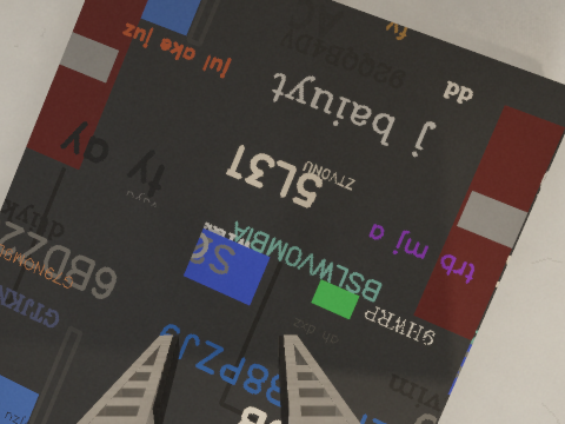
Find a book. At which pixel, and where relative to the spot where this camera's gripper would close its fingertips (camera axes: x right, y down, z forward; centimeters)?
(251,214), offset (0.5, -3.6, 1.6)

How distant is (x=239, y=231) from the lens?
153 millimetres

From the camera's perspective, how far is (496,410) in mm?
167

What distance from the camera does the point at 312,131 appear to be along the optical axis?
0.152 metres

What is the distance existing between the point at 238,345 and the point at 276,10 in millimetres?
106

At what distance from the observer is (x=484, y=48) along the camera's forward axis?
0.169 m

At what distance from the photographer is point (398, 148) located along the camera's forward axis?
15.0 centimetres

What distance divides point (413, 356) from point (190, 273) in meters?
0.073

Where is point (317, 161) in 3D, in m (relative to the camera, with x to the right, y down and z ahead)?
(0.011, -0.015, 0.152)

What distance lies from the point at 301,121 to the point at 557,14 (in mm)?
95

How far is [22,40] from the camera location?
181 millimetres

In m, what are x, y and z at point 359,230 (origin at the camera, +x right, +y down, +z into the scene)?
(0.023, 0.006, 0.151)

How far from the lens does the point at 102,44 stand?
15.7 cm

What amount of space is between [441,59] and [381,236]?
5.6cm

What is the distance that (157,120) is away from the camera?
15.5 cm
